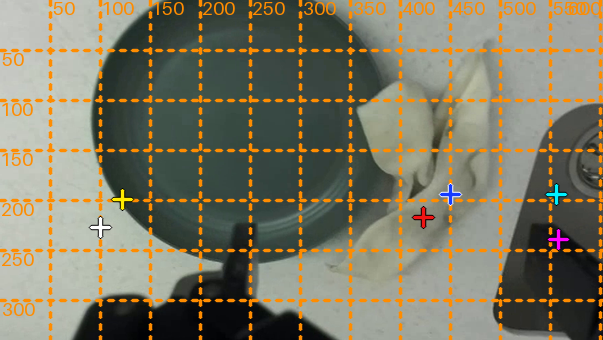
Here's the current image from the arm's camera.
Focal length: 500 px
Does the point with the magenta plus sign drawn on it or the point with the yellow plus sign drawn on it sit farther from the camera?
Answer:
point with the yellow plus sign drawn on it
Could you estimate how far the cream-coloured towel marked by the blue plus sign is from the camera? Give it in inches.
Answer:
17.6
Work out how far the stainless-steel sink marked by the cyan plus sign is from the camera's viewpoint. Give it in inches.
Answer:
19.5
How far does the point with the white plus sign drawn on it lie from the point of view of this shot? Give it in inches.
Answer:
19.3
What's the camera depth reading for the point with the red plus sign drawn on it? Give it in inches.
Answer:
17.8
